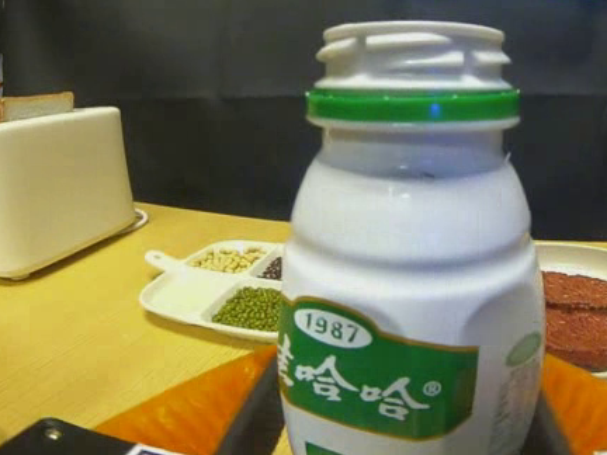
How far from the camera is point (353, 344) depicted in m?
0.079

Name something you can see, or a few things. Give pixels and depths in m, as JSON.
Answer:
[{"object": "bottle", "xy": [406, 309], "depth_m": 0.074}]

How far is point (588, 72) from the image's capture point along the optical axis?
523 mm

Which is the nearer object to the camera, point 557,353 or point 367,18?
point 557,353

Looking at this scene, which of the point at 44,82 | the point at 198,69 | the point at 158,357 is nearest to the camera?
the point at 158,357

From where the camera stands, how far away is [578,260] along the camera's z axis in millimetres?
349

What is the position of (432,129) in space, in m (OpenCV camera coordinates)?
(0.021, -0.018, 0.071)

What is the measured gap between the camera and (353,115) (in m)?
0.076

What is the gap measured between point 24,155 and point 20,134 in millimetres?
24

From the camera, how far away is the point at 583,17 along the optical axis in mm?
498

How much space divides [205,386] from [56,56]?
1.025 m

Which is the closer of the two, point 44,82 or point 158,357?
point 158,357

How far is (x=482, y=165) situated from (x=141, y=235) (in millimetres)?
546

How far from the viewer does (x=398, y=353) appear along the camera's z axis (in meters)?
0.076

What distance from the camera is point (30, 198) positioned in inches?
16.51

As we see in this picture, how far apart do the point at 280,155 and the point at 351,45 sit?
65.0 centimetres

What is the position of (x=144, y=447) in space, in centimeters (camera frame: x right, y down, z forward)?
(-3.8, 5.6, 8.6)

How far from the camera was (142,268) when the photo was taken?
46.5 cm
